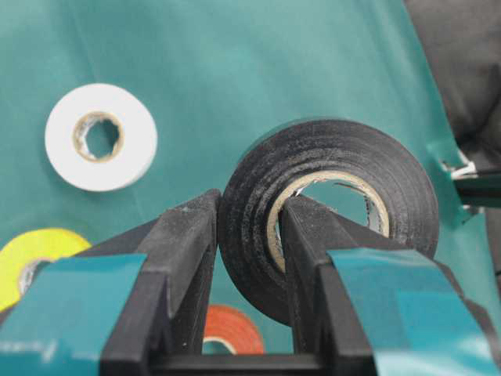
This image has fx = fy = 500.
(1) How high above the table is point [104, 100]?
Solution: 0.7 inches.
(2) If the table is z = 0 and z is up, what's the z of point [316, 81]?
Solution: 0.0 inches.
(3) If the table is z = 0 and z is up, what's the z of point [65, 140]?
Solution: 0.7 inches.
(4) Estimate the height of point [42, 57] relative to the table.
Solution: 0.0 inches.
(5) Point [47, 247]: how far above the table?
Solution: 0.8 inches.
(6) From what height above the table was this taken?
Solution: 14.9 inches.
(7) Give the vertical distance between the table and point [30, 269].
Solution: 0.7 inches.
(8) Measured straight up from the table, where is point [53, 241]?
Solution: 0.8 inches.
